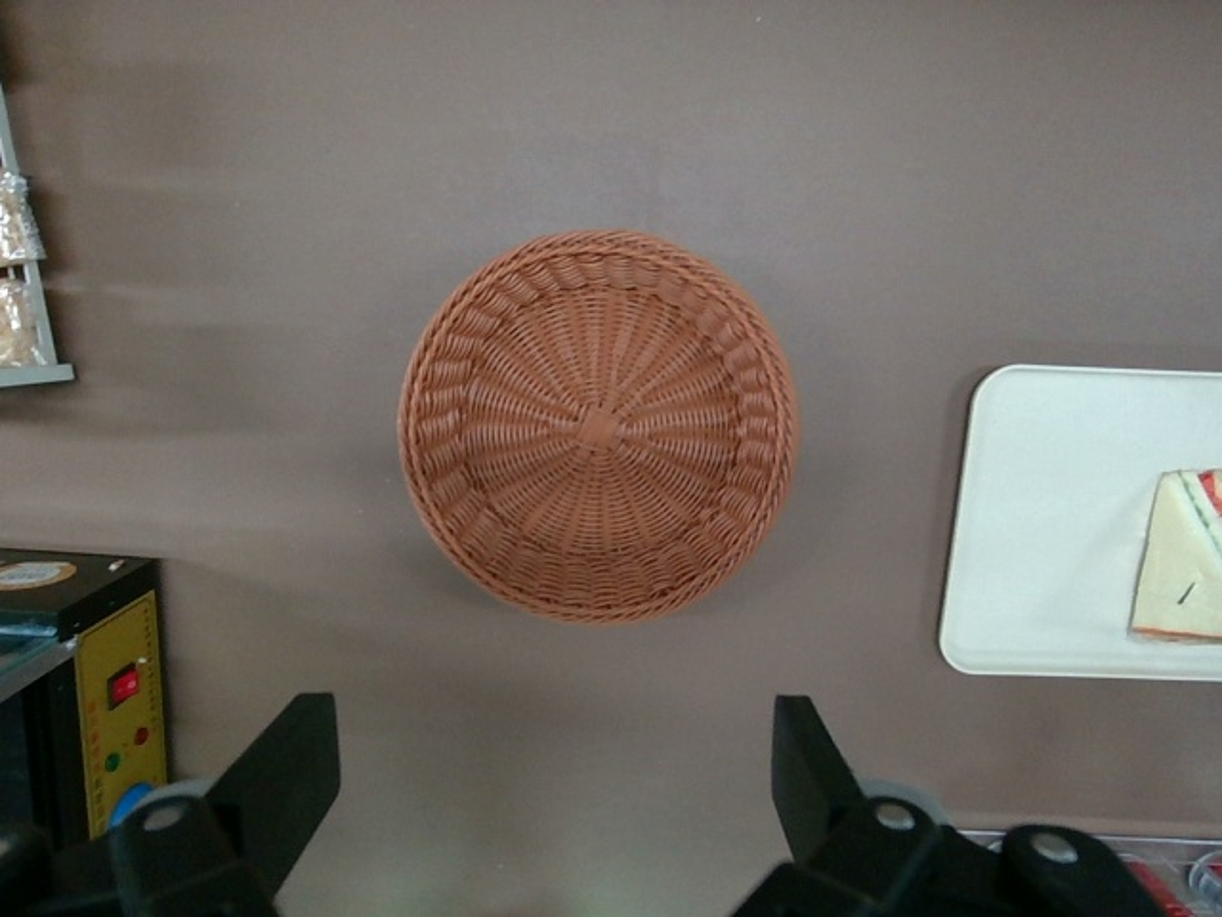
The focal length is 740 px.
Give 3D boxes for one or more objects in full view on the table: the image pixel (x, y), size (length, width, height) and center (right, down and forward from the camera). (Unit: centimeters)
- round wicker basket: [596, 426]; [28.5, 28.2, 6.0]; [-1.0, -2.0, 57.1] cm

